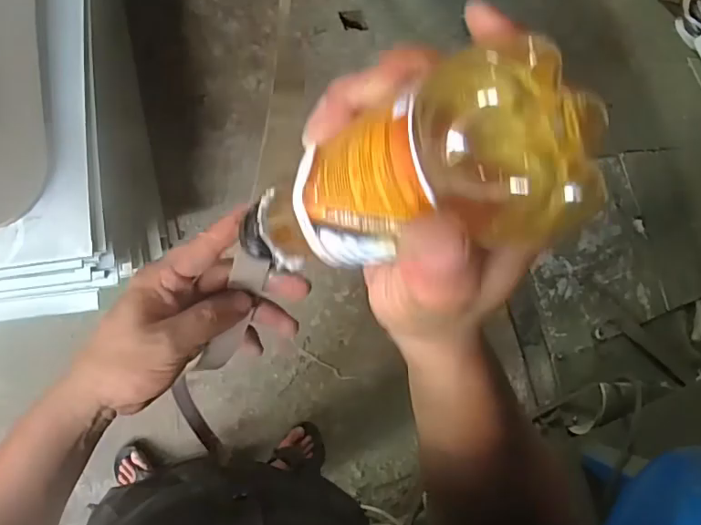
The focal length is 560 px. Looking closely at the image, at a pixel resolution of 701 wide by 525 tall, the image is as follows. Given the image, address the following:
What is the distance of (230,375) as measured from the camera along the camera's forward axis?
1.41 metres

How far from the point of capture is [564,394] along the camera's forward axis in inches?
63.50

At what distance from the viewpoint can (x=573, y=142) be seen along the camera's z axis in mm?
137

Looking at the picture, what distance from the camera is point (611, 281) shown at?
5.947 feet

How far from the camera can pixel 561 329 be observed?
1686 millimetres

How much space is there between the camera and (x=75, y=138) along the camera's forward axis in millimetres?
824

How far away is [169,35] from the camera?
158.2 cm

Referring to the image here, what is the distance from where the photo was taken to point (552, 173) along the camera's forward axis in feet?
0.44

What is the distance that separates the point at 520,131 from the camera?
131mm

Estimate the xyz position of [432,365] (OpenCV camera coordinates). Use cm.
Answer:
(3.7, 4.5, 24.4)

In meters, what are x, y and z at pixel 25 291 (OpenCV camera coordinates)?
(-0.509, 0.040, 0.777)
